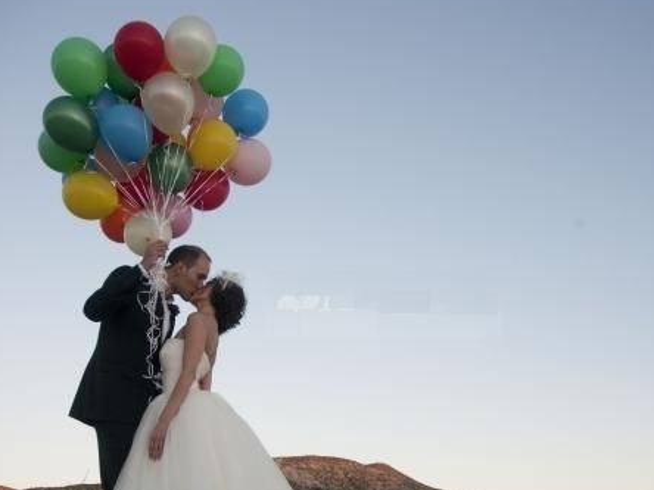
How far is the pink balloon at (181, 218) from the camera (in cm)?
723.6
